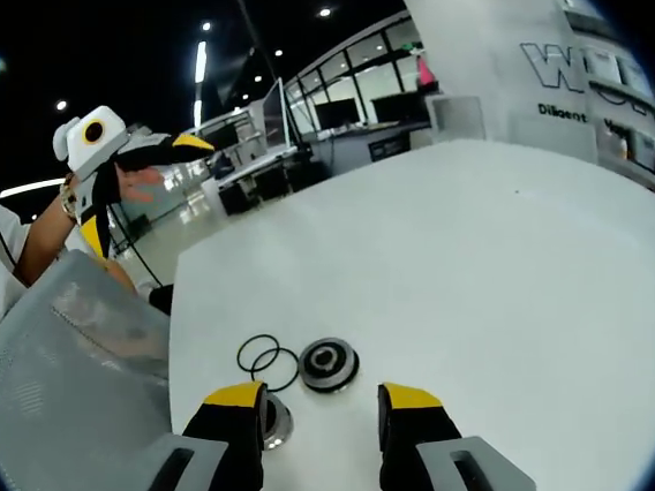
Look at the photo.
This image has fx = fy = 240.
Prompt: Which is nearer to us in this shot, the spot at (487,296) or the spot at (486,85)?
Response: spot at (487,296)

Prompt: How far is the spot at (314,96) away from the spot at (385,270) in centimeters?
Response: 528.9

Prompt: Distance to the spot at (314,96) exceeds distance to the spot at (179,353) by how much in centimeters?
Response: 424.1

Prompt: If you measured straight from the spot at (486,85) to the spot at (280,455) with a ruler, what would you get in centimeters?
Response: 257.9

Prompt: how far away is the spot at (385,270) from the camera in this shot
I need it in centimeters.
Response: 26.0

